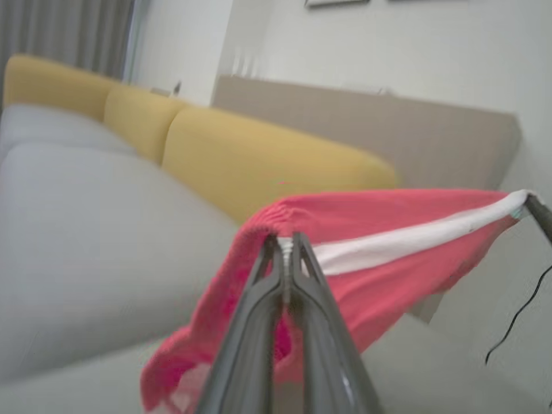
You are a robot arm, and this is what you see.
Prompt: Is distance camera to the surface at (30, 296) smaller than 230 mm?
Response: nope

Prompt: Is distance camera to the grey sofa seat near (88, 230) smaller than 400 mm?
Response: nope

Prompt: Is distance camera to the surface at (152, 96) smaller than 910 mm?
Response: nope

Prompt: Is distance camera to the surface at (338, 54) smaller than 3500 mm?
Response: yep

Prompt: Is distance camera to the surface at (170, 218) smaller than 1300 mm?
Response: yep

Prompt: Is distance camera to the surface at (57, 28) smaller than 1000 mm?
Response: nope

